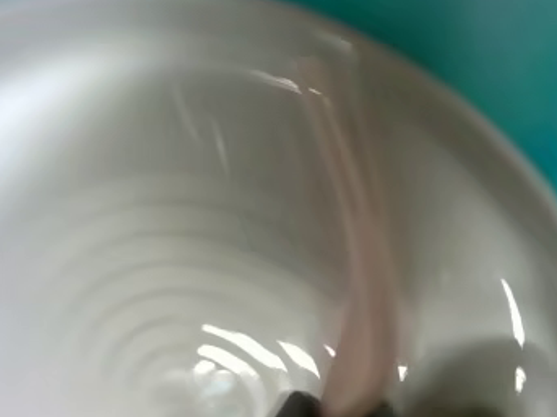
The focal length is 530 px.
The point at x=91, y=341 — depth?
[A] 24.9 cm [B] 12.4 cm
[B] 12.4 cm
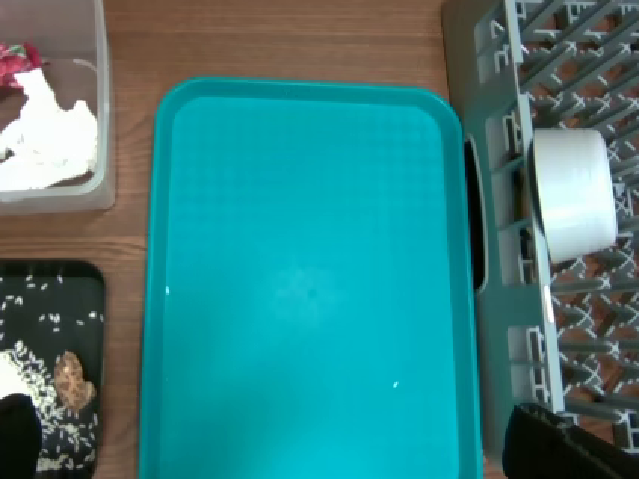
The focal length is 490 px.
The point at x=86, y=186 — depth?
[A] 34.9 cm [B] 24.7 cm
[A] 34.9 cm
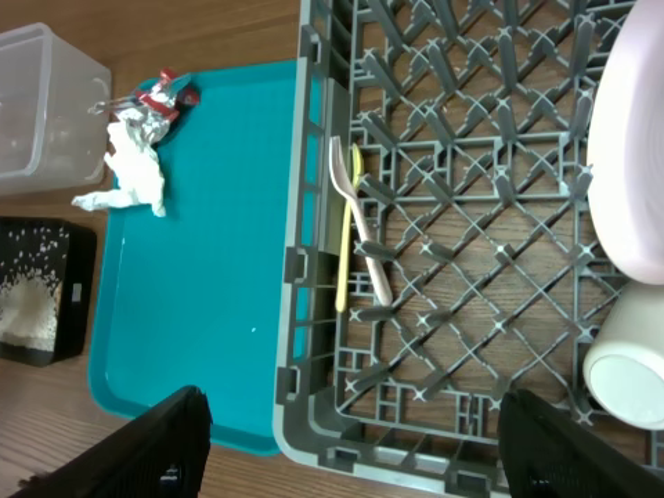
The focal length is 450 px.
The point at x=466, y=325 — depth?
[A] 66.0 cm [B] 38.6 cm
[B] 38.6 cm
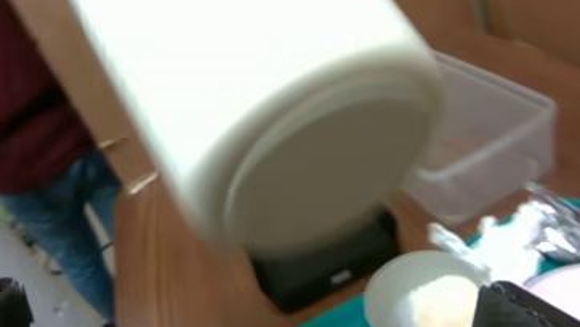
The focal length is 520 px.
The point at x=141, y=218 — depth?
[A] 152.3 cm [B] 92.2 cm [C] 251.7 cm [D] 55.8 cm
[B] 92.2 cm
